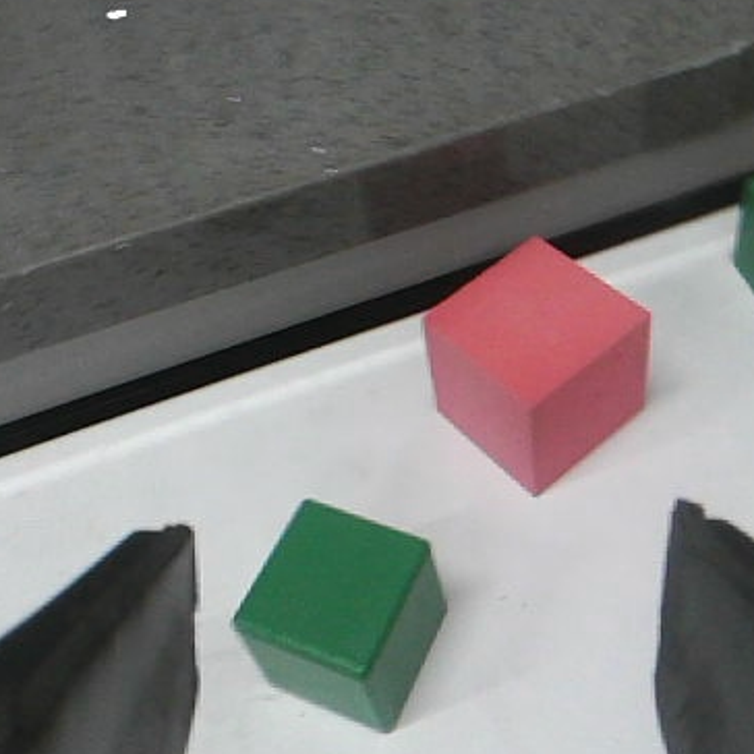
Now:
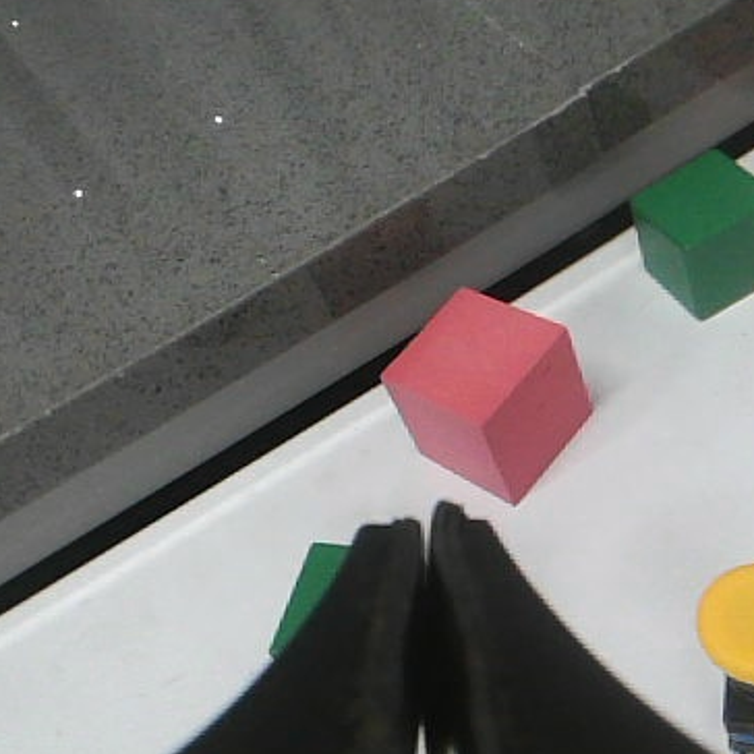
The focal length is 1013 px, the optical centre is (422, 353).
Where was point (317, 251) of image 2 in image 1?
[384, 156]
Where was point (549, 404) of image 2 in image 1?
[608, 399]
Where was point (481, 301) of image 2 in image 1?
[558, 259]
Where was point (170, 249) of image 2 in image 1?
[210, 109]
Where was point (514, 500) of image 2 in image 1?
[536, 490]
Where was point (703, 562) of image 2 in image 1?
hidden
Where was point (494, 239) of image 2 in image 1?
[581, 190]
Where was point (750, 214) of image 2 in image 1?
out of view
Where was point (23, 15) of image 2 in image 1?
out of view
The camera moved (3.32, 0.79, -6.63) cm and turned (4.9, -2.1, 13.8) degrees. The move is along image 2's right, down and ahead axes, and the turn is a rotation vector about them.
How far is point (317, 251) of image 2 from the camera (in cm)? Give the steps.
Match in image 1: (384, 156)
Lens distortion: small
With the camera's turn undone = (384, 156) rotated by (-4.9, 2.1, -13.8) degrees = (386, 254)
Parallax in x = 386 - 317 = 69 px
Pixels from centre = 386 - 422 = -36 px
Depth = (focal length × move right - pixels from centre × move ahead) / parallax = (1013 × 3.32 - (-36) × (-6.63)) / 69 = (3363.16 - 238.68) / 69 = 3124.48 / 69 = 45.3 cm
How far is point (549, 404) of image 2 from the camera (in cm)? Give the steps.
Match in image 1: (608, 399)
Lens distortion: small
With the camera's turn undone = (608, 399) rotated by (-4.9, 2.1, -13.8) degrees = (664, 435)
Parallax in x = 664 - 549 = 115 px
Pixels from centre = 664 - 422 = 242 px
Depth = (focal length × move right - pixels from centre × move ahead) / parallax = (1013 × 3.32 - 242 × (-6.63)) / 115 = (3363.16 - (-1604.46)) / 115 = 4967.62 / 115 = 43.2 cm
